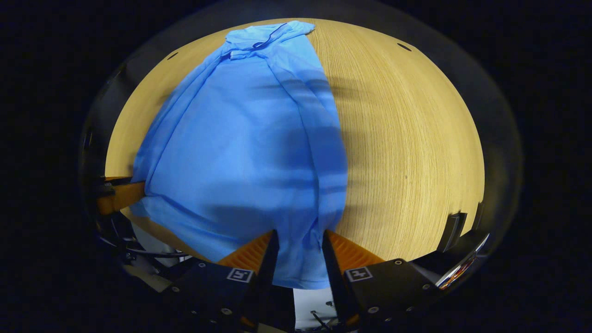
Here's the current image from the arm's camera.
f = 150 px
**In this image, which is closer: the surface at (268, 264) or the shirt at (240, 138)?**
I'd say the surface at (268, 264).

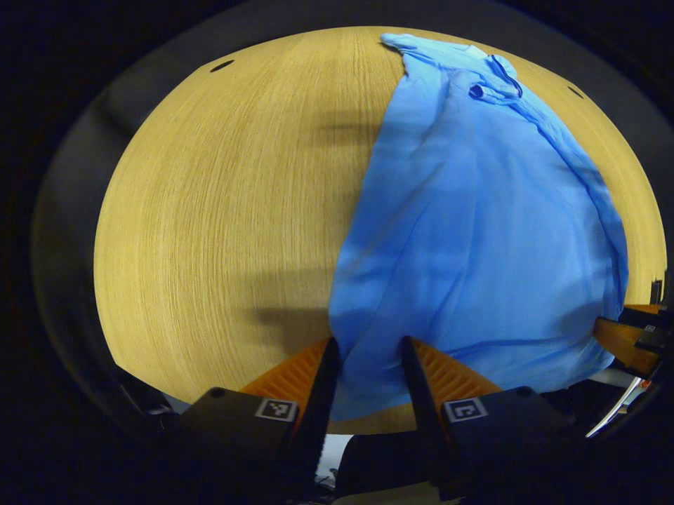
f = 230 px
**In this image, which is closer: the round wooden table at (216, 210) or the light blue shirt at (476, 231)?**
I'd say the light blue shirt.

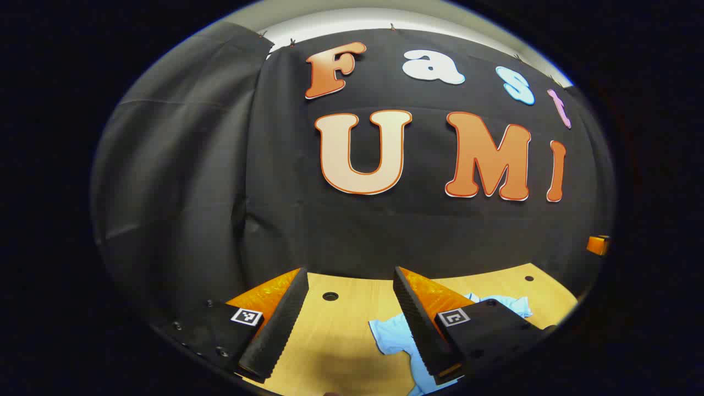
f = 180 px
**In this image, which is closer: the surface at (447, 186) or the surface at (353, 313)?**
I'd say the surface at (353, 313).

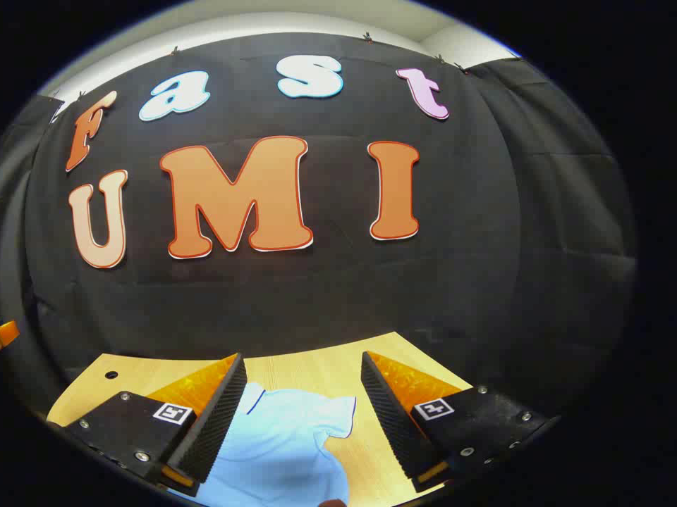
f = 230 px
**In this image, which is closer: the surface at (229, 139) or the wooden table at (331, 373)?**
I'd say the surface at (229, 139).

